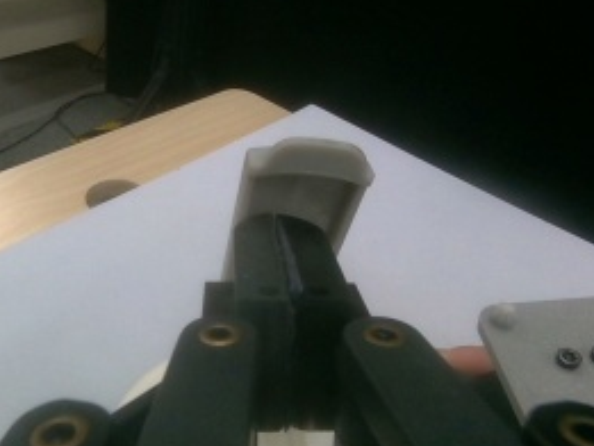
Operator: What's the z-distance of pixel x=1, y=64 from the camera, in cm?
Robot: Around 177.9 cm.
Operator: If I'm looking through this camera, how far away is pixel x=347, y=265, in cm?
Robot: About 36.1 cm from the camera.
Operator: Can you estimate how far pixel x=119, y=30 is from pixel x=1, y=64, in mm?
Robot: My estimate is 654 mm.
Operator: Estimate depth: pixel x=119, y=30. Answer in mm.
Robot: Around 1496 mm.
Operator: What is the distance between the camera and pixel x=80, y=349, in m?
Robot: The depth is 0.257 m.
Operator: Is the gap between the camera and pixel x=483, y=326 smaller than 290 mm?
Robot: yes
